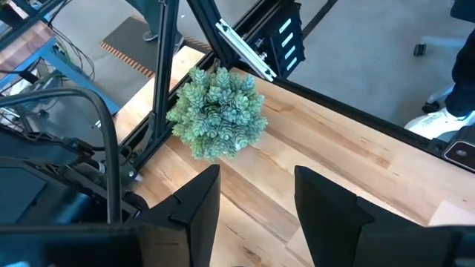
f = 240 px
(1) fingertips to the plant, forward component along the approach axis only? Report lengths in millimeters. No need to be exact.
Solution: 218
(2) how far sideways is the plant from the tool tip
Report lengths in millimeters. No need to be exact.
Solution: left by 37
